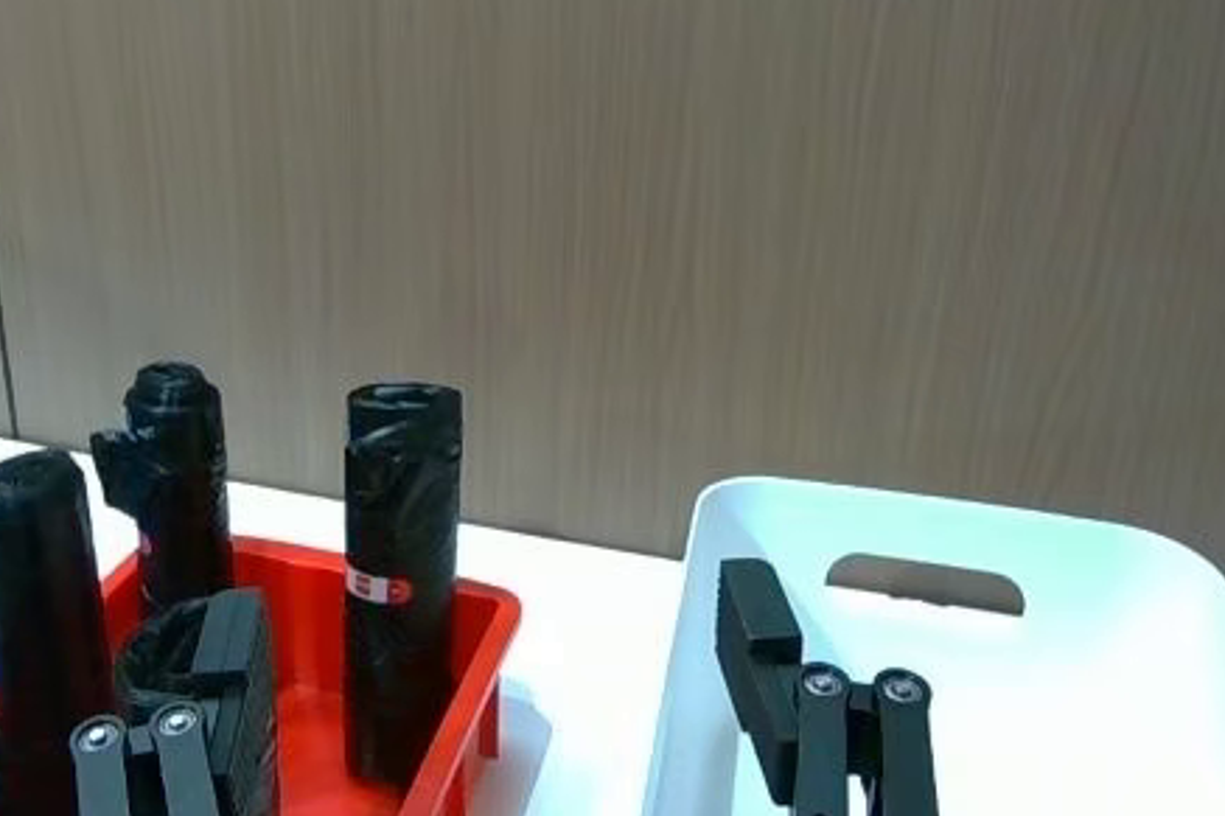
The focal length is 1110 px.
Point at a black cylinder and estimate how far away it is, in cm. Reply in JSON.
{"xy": [402, 455], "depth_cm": 41.4}
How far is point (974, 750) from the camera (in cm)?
45.7
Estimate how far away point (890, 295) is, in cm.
53.4
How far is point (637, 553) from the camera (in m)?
0.624
